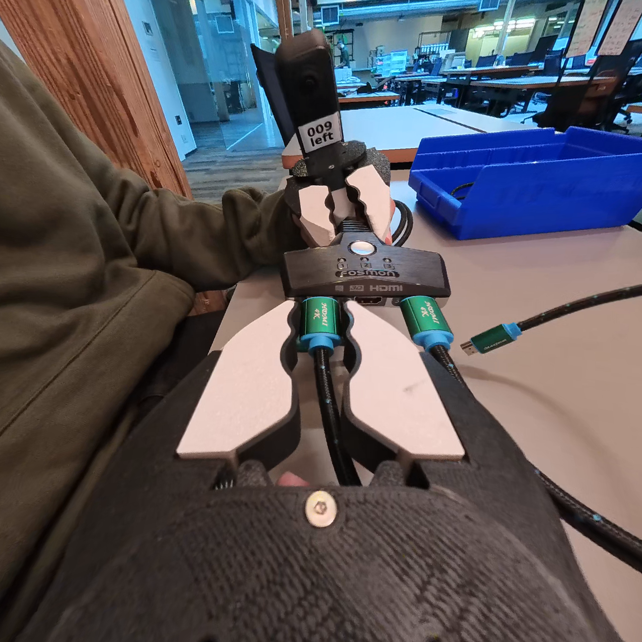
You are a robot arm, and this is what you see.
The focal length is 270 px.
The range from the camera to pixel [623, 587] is 13 cm.
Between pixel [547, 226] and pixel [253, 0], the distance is 705 cm.
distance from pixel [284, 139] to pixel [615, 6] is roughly 270 cm
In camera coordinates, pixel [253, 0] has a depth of 466 cm.
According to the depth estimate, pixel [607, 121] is 367 cm from the camera.
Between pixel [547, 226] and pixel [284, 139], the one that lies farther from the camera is pixel [284, 139].
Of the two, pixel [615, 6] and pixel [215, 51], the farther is pixel [215, 51].
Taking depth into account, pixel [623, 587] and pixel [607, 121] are 590 cm apart.
